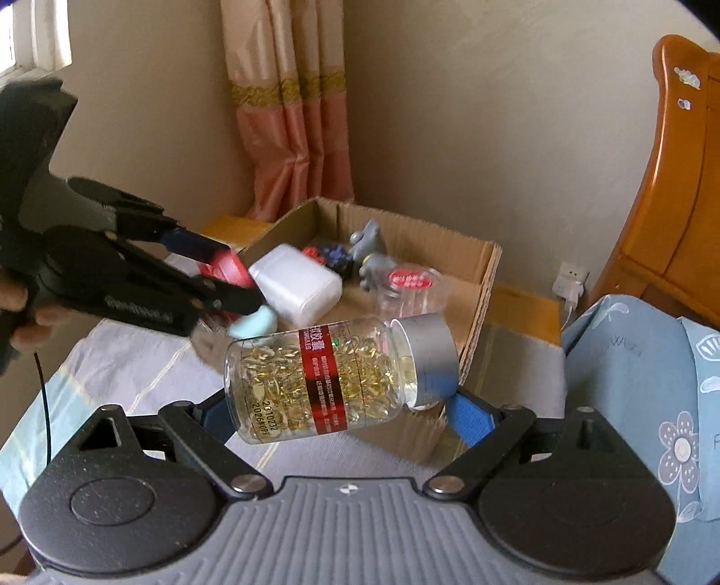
Between the grey figurine at column 370, row 248 and the point at column 206, row 443, what's the distance? [centimetres] Digits only.
32.3
am i right that the capsule bottle at column 324, row 378 is further from camera than the red lid at column 410, row 279
(Y/N)
N
Let me know the depth of the grey figurine at column 370, row 248. [centimetres] Digits only.
37.1
Tell me by how much the point at column 210, row 246 is farther from the camera than the point at column 206, row 443. [centimetres] Digits only.
15.3
Estimate how far from the lens the point at column 120, row 352 is. [centimetres] Digits only.
33.2
